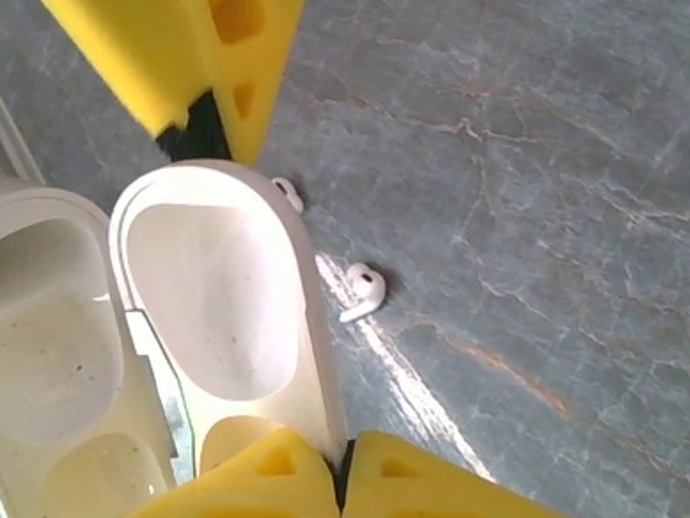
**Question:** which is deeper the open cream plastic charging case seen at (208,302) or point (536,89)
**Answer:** I think point (536,89).

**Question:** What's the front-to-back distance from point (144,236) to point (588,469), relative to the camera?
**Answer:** By about 7.7 inches.

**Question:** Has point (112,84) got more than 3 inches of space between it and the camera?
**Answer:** Yes.

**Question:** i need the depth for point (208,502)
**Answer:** That's 2.9 inches.

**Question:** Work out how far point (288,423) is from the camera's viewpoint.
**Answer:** About 3.6 inches.

